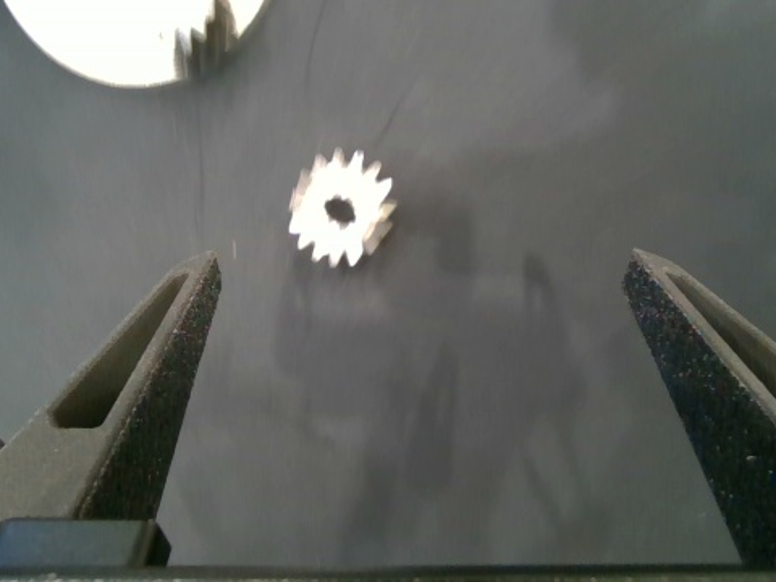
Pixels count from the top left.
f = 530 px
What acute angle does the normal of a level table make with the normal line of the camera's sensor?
9 degrees.

